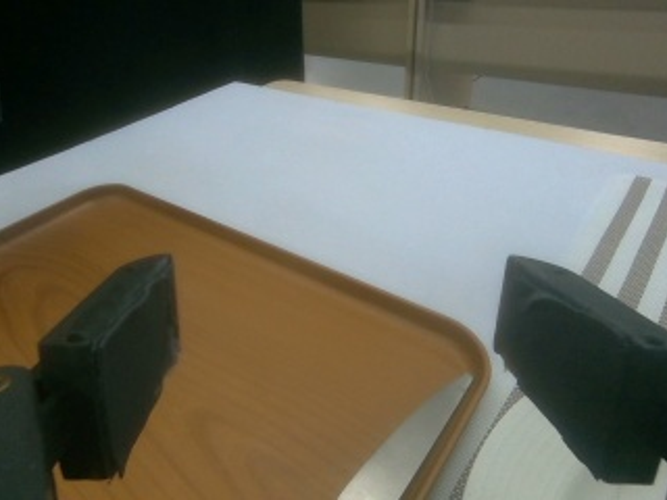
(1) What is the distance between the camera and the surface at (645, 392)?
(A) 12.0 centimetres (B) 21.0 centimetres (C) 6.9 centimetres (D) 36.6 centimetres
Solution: C
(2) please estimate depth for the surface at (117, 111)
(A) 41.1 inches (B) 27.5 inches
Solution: B
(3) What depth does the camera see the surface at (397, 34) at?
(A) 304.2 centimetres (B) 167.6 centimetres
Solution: B
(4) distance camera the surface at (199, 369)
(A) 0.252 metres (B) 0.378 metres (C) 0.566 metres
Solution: A
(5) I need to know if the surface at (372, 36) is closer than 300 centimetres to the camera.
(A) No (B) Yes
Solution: B
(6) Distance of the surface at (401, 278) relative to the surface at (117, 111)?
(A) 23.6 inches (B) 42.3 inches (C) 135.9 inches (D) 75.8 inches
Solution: A
